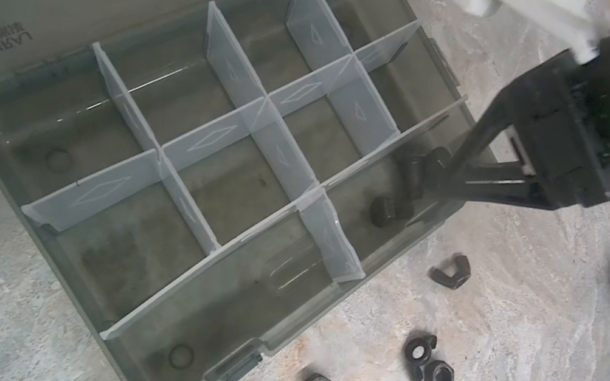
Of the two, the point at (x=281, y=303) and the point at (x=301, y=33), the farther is the point at (x=301, y=33).
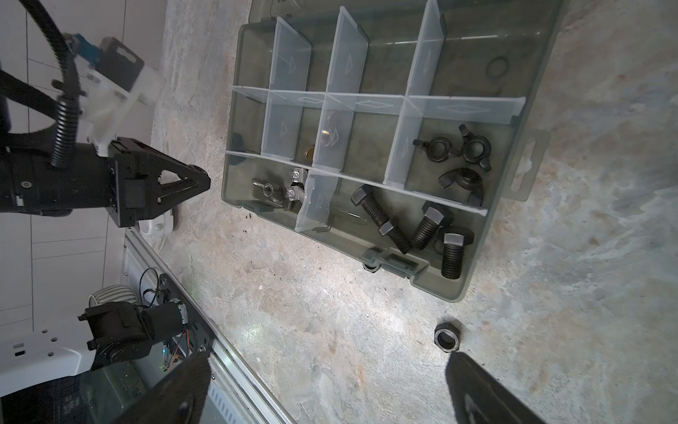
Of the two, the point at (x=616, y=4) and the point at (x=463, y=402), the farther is the point at (x=616, y=4).
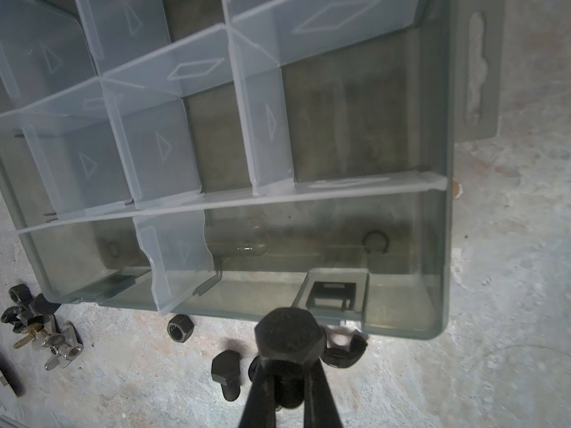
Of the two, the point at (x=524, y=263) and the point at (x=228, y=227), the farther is the point at (x=228, y=227).
